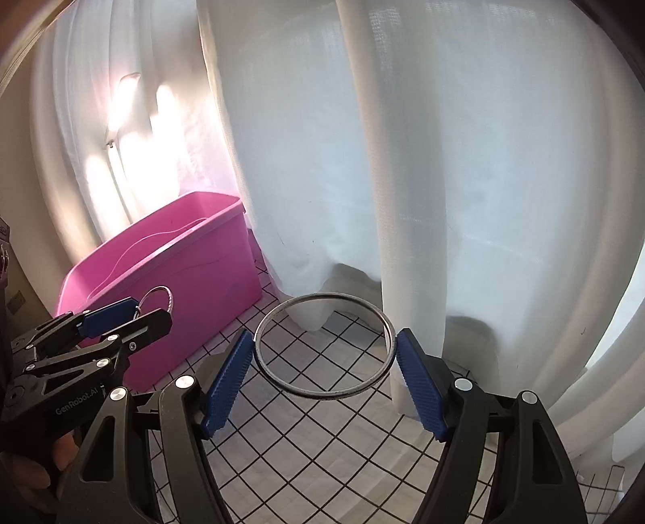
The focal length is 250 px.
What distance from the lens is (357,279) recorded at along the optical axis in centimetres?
33.5

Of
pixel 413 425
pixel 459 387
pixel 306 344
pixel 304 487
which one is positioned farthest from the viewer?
pixel 306 344

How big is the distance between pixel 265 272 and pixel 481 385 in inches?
17.05

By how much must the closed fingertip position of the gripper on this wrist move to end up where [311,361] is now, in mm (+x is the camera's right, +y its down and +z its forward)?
(-18, 82, 196)

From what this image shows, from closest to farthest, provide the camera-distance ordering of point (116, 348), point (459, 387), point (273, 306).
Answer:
point (459, 387) → point (116, 348) → point (273, 306)

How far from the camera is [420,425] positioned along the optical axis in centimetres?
23.0

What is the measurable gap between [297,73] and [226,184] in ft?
0.971

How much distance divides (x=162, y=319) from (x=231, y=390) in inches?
3.33

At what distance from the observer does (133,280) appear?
0.221 meters

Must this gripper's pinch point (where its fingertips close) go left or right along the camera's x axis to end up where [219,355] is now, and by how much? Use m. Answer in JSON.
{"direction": "left", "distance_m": 0.044}

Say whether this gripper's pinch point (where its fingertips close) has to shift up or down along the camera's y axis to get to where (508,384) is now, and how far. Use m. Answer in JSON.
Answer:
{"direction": "down", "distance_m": 0.067}

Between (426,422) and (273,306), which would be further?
(273,306)

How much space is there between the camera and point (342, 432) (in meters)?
0.242

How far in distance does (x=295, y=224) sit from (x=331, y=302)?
148mm

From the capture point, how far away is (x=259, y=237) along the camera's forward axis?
302mm

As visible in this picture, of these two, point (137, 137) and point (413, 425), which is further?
point (137, 137)

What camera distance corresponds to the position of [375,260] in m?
0.299

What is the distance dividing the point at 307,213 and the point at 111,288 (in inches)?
9.73

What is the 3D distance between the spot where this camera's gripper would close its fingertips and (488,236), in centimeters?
16.9

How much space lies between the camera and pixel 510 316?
19.0 cm

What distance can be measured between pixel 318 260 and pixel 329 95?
7.76 inches

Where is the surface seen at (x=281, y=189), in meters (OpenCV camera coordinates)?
(-0.044, -0.089, 0.245)

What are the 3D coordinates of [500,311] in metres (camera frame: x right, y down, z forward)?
(0.178, 0.037, 0.203)

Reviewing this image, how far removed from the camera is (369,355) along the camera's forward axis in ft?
1.046

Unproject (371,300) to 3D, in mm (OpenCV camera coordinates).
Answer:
(66, 34, 335)

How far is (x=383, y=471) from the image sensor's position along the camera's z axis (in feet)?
0.643

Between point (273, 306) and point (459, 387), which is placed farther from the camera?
point (273, 306)
